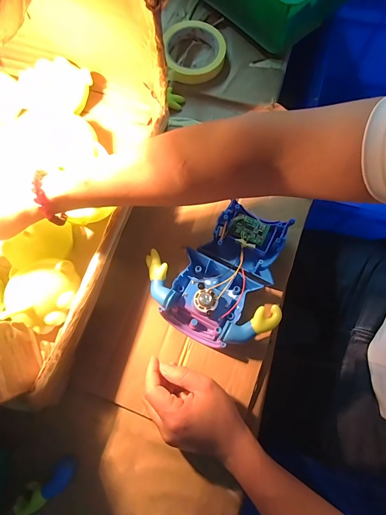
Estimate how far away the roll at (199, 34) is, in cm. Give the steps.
Edges: (194, 20), (194, 84)
Actual size ≈ 9.6 cm
Size in pixels = 84 - 20 = 64 px
Focal length ≈ 290 px
Depth = focal length · actual size / size in pixels = 290 · 9.6 / 64 = 43.5 cm
